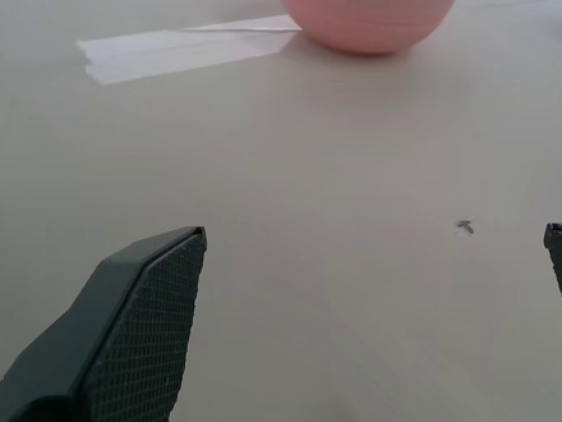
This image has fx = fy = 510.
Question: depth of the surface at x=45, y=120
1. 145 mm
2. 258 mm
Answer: 2

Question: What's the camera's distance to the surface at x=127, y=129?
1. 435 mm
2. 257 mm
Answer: 2

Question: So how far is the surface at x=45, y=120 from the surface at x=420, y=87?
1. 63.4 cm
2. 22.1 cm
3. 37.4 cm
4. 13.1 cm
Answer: 2

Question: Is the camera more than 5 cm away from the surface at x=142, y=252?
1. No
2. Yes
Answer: 2

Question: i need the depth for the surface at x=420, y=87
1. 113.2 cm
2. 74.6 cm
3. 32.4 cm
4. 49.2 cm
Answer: 3

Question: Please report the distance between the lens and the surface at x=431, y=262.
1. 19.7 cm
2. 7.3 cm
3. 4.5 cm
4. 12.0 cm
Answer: 1

